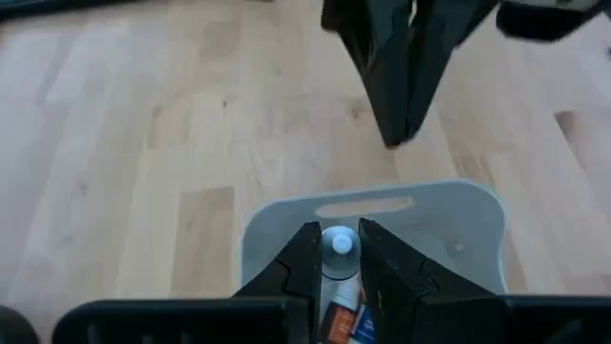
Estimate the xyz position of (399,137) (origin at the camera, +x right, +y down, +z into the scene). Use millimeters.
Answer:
(37, -15, 124)

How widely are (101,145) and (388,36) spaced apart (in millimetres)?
316

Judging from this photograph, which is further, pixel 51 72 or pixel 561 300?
pixel 51 72

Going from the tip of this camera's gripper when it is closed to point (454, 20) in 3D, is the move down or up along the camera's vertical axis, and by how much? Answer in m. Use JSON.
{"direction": "up", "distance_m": 0.082}

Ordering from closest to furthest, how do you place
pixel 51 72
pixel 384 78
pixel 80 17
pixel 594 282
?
1. pixel 384 78
2. pixel 594 282
3. pixel 51 72
4. pixel 80 17

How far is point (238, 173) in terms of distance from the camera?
0.284 m

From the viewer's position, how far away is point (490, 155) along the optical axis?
264mm

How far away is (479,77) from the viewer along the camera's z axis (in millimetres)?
303

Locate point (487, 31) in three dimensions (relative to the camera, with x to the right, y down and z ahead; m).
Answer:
(0.195, -0.156, 0.332)

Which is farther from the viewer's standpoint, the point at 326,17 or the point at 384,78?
the point at 326,17

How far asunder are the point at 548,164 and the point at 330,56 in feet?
0.753

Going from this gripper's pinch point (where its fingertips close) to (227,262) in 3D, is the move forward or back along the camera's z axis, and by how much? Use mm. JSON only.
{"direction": "forward", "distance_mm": 138}

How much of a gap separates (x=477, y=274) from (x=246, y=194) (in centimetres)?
18.9

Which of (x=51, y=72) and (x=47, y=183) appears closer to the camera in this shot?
(x=47, y=183)

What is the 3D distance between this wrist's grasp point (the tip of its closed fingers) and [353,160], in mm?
173

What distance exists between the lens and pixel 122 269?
0.254 m

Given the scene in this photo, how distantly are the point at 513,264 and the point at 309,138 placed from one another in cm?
19.1

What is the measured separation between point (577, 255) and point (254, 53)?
35.2cm

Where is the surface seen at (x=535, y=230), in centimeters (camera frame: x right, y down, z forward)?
(17.1, 4.2, 23.1)

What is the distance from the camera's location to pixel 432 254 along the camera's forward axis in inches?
9.02

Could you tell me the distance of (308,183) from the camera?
271mm

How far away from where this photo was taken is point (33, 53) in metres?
0.405

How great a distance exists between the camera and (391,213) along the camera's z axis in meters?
0.230

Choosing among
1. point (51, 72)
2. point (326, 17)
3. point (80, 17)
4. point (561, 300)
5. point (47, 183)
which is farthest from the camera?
point (80, 17)

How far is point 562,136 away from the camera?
0.868 ft

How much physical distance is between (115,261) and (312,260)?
0.250m

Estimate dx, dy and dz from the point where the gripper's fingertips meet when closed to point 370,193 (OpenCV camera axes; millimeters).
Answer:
(32, -7, 98)
